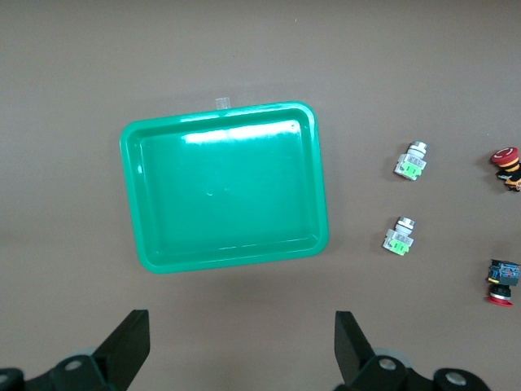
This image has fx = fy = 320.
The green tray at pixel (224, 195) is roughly 33.0 cm across.
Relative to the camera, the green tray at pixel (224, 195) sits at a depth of 56.2 cm.
